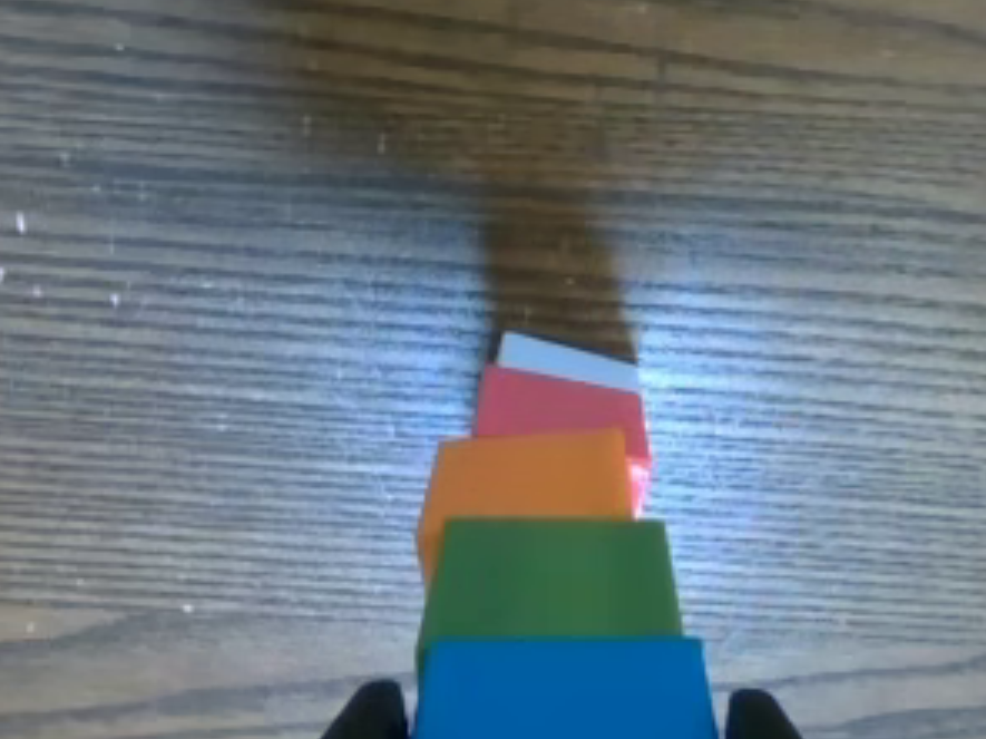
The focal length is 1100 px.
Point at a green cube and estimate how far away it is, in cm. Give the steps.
Position in the image: (536, 576)
Endpoints: (430, 596), (668, 562)
Apparent size = √((668 - 430)² + (596 - 562)²) = 240 px
Actual size ≈ 2.6 cm
Distance from the camera = focal length × actual size / apparent size = 1100 × 2.6 / 240 = 11.9 cm
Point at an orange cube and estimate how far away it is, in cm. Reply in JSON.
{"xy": [553, 476], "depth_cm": 14.6}
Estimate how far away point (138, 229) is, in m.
0.19
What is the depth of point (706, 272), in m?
0.20
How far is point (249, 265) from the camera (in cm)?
19.6
